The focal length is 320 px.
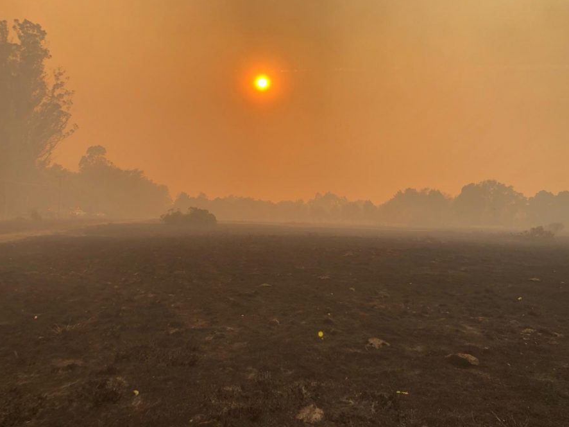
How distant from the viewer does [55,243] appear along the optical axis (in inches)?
1381

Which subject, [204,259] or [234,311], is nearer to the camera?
[234,311]

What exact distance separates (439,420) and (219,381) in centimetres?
508

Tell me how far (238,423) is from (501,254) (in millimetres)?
34126

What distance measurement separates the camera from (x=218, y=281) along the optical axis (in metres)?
19.0

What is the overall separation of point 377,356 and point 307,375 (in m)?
2.49

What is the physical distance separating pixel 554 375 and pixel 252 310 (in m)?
10.1

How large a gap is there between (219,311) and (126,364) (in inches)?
197

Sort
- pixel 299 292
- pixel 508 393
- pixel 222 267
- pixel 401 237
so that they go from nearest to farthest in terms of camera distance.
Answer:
pixel 508 393
pixel 299 292
pixel 222 267
pixel 401 237

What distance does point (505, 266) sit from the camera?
2431 cm

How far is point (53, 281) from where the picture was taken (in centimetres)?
1829

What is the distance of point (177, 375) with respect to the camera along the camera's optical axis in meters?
8.46

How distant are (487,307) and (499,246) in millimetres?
32249

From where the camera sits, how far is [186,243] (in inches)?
1501

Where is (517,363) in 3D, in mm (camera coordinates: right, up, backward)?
(6475, -4179, -8835)

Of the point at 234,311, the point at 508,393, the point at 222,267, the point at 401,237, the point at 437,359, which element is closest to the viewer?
the point at 508,393

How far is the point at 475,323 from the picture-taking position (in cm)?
1219

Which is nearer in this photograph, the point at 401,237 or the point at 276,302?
the point at 276,302

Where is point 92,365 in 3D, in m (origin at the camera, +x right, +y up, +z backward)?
(-5.43, -4.30, -8.99)

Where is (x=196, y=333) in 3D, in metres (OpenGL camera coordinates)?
(-3.13, -4.28, -11.32)

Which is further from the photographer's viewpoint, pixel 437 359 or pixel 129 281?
pixel 129 281

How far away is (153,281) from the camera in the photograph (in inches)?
731

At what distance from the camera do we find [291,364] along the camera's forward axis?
355 inches
